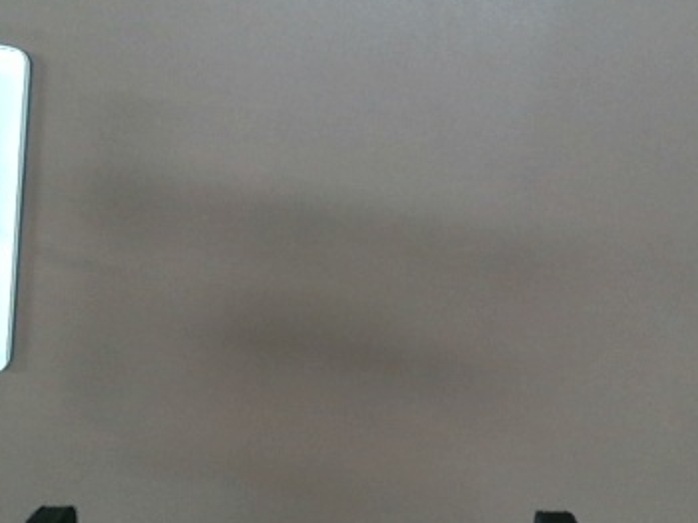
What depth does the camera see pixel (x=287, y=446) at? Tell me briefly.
About 59 cm from the camera.
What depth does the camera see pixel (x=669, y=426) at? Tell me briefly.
About 57 cm from the camera.
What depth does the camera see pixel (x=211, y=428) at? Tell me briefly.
About 59 cm from the camera.
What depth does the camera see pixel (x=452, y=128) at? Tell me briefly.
About 52 cm from the camera.
